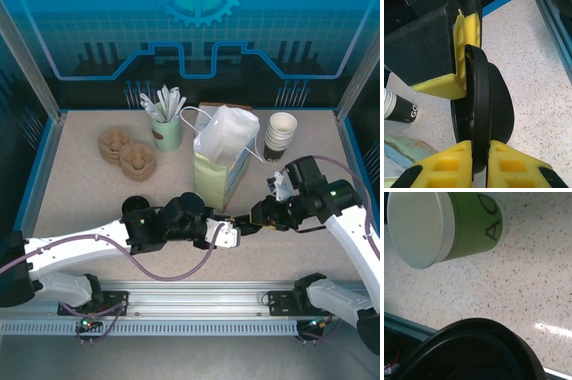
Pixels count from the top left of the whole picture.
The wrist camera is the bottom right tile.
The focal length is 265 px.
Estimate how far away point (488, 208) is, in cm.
27.9
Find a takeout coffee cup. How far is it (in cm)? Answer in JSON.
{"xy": [465, 223], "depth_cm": 24.6}
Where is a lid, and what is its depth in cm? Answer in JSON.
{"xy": [489, 358], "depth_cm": 11.9}
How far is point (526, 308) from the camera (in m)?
0.327
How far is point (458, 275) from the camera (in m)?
0.386
